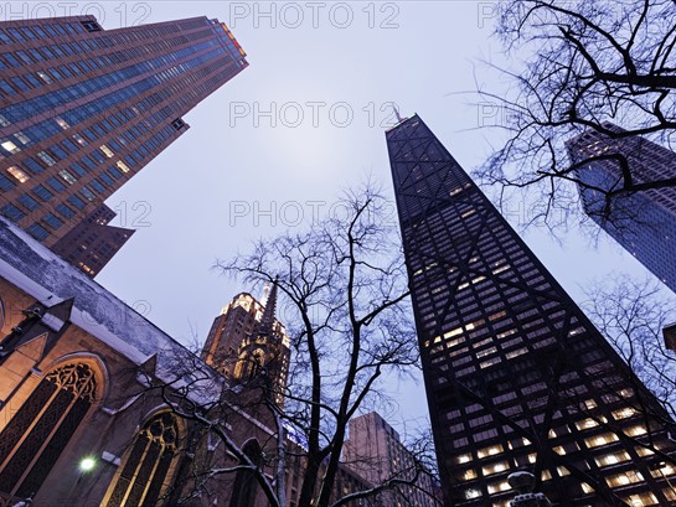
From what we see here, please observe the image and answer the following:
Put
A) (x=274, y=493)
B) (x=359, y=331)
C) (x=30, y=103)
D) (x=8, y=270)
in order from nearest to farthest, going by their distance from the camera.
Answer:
(x=274, y=493), (x=359, y=331), (x=8, y=270), (x=30, y=103)

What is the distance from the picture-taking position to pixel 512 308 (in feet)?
217

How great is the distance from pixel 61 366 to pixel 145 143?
6962 cm

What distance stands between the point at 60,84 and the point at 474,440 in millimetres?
89817

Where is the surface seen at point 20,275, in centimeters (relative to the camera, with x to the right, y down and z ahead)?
(-1567, 112, 1776)

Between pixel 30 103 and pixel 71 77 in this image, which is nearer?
pixel 30 103

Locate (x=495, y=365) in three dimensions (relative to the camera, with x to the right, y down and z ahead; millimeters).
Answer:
(28639, 20224, 61275)

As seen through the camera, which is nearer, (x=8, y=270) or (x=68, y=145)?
(x=8, y=270)

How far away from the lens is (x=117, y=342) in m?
19.9

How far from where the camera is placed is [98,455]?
1625 cm

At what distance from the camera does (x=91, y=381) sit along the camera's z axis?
718 inches

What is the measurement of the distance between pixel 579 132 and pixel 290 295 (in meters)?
8.91

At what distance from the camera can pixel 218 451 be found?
20746mm

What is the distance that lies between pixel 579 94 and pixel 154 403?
2251cm

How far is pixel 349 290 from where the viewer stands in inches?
420

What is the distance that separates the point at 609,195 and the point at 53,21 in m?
86.4

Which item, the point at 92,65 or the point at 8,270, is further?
the point at 92,65

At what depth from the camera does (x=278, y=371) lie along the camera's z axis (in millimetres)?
13632

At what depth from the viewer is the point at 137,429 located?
56.9 feet

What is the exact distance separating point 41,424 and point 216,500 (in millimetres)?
9153

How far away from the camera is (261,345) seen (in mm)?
26817

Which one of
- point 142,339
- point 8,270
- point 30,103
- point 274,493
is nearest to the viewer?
point 274,493

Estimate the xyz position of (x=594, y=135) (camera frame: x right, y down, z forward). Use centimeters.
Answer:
(595, -271, 773)
